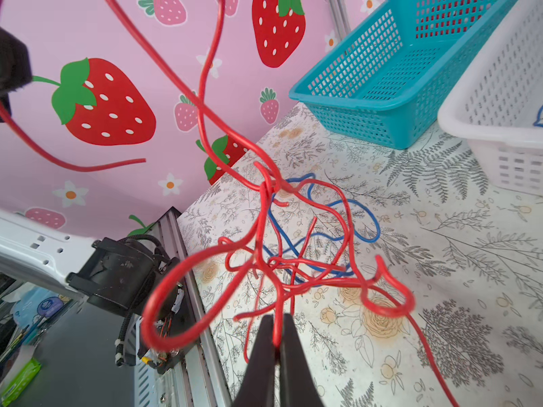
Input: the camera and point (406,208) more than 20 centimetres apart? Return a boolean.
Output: true
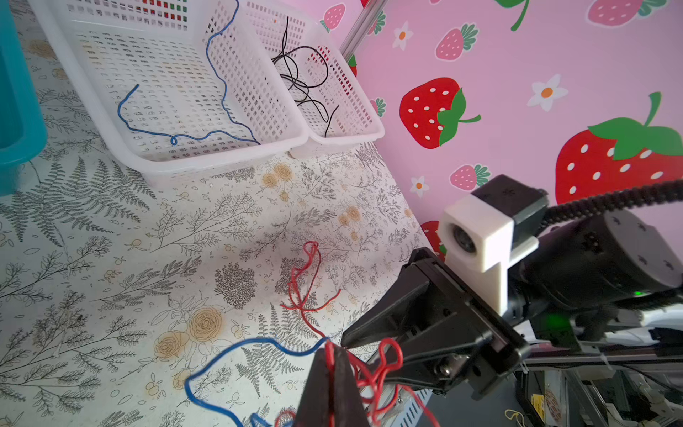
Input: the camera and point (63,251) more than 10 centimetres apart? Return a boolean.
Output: true
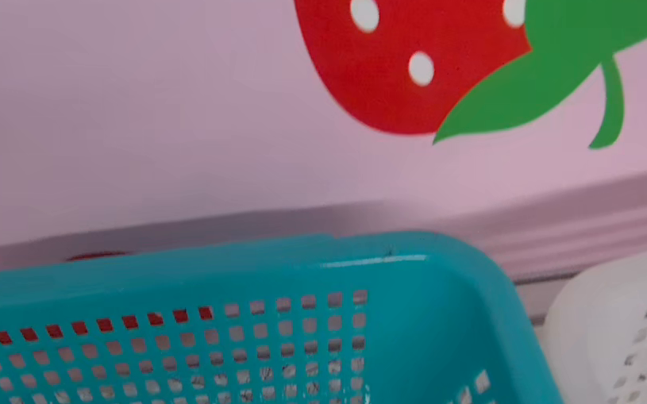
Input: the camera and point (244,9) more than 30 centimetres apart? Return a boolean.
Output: false
